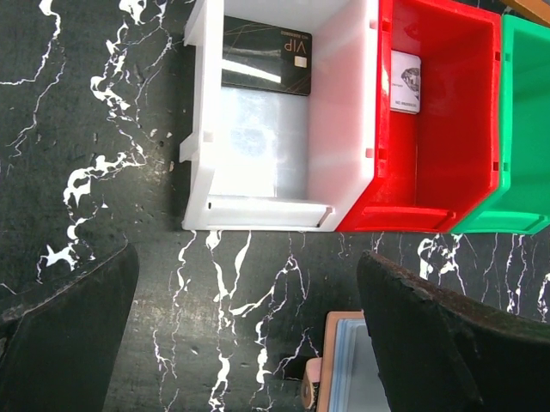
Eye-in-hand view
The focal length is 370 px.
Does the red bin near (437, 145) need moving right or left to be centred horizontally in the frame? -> left
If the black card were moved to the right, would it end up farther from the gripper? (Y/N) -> Y
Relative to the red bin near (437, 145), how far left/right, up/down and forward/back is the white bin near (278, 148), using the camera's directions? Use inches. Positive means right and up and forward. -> [-5.8, -0.3, -1.1]
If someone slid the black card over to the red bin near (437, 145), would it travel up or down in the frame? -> down
